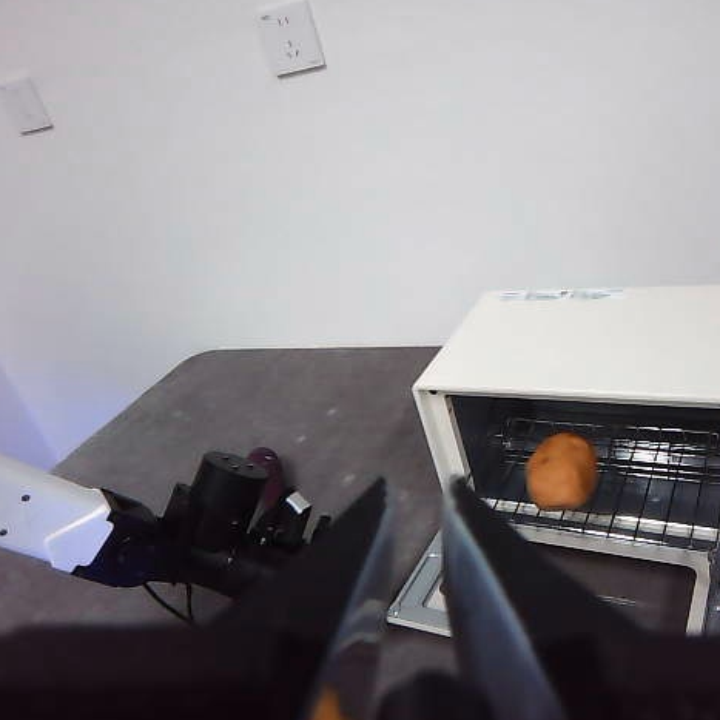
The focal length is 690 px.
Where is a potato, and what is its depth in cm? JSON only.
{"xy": [561, 475], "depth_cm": 66.4}
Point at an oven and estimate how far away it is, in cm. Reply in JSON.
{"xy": [696, 387], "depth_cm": 57.4}
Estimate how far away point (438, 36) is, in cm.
90.8
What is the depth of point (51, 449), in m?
1.753
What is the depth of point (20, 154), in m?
1.265
